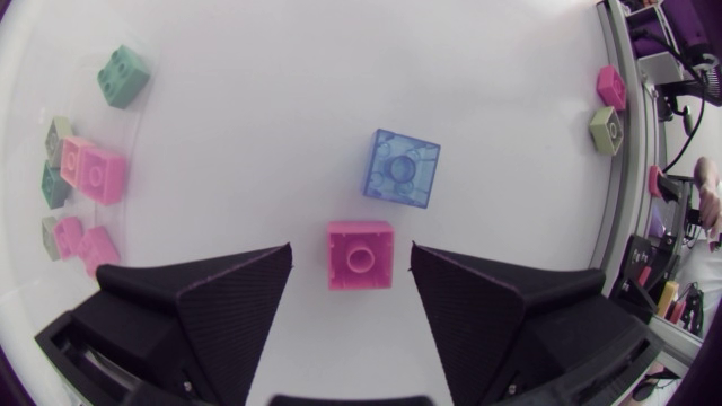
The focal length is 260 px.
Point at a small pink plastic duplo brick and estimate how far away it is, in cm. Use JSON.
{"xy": [361, 254], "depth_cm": 11.0}
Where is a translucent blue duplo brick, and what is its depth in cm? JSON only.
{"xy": [402, 169], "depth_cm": 11.6}
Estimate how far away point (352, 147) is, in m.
0.135
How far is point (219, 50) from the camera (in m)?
0.125
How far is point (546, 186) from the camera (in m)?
0.145
